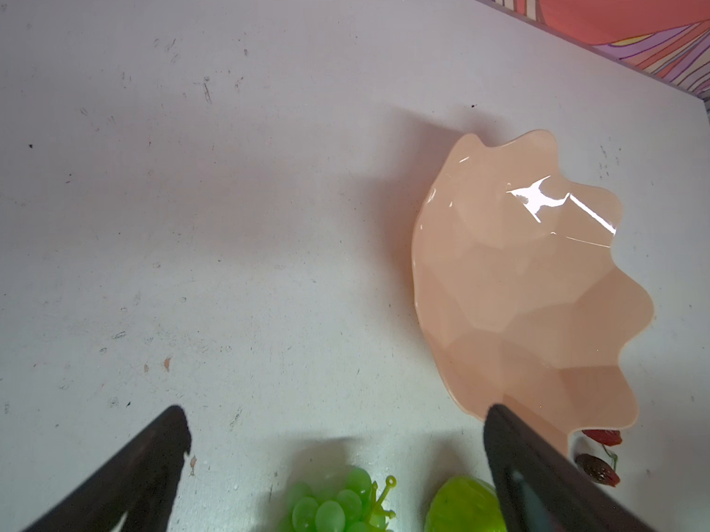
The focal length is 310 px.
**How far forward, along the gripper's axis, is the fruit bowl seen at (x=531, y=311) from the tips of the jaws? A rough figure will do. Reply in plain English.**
Something like 192 mm.

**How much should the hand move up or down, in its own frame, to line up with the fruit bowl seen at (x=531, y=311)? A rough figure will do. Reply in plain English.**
You'd move 108 mm down.

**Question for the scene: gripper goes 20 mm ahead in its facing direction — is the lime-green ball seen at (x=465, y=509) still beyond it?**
yes

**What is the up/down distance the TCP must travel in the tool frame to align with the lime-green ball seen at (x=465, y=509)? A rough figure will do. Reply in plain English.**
That's 166 mm down, gripper frame.

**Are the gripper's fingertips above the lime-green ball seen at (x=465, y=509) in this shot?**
Yes.

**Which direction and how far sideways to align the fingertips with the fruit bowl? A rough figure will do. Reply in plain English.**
Around 201 mm to the right.

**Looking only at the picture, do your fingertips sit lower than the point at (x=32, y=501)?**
No.

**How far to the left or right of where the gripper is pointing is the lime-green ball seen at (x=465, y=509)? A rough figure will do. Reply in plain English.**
Approximately 94 mm to the right.

